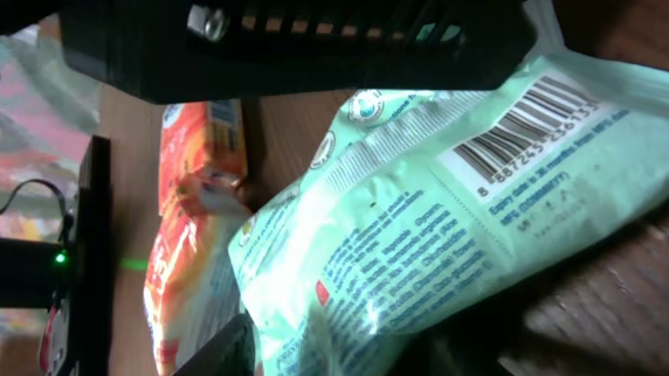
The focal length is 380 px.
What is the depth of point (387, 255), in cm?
8.1
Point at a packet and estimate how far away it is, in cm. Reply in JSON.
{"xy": [463, 195], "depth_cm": 7.5}
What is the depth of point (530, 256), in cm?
7.0
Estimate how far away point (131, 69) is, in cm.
6.5
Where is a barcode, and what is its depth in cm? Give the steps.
Pixel: (551, 111)
Endpoints: (462, 180), (579, 87)
Apparent span = √((579 - 462)² + (180 - 87)²) = 149 px
Actual span ≈ 3.0 cm
Depth = focal length × actual span / apparent span = 380 × 3.0 / 149 = 7.7 cm
